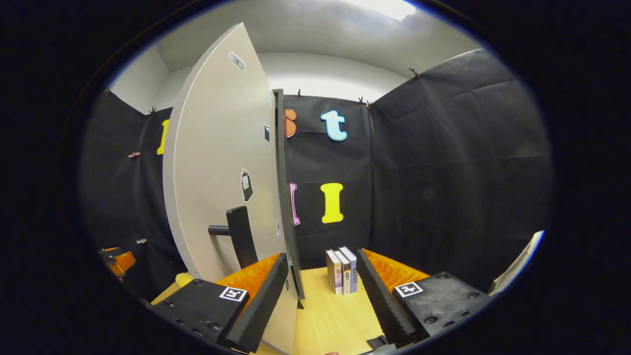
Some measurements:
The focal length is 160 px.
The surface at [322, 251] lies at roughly 27.3 cm from the camera.
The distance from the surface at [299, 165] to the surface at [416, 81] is 26.1 cm.
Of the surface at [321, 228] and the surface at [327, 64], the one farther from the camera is the surface at [327, 64].
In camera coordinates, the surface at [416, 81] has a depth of 17.3 cm.
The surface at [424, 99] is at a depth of 17.0 cm.
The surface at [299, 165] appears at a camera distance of 27.2 cm.
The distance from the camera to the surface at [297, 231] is 26.4 cm.
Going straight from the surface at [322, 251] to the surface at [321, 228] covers 5.3 cm.
